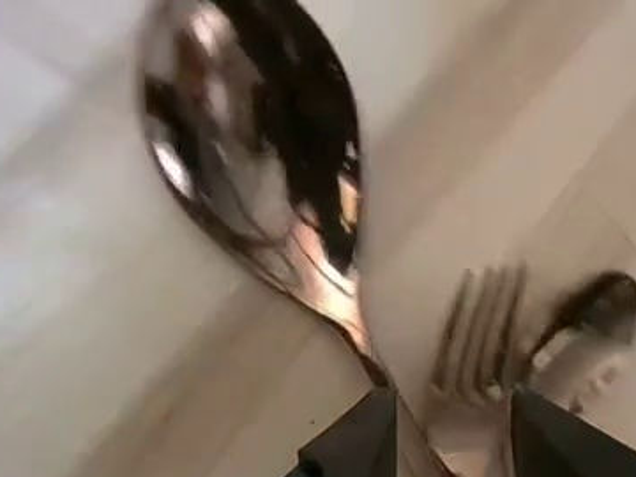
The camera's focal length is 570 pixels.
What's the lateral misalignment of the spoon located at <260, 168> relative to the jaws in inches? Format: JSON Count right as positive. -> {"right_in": -1.6}
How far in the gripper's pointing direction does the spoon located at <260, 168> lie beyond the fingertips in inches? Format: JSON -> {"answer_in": 1.2}
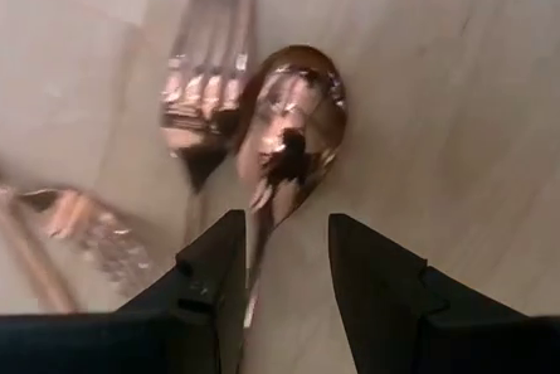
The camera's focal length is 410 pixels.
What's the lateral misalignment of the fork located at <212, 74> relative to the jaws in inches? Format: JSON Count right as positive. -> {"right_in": -0.9}
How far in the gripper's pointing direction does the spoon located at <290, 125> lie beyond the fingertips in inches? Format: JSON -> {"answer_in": 1.2}
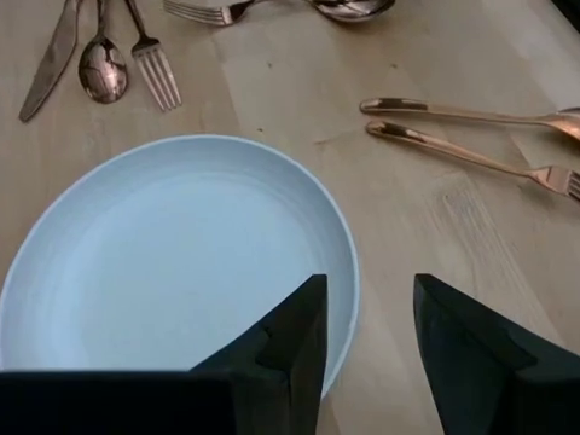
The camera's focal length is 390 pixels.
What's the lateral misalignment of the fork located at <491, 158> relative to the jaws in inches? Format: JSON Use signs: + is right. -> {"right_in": 4.0}
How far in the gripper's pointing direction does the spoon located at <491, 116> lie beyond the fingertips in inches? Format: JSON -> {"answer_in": 8.2}
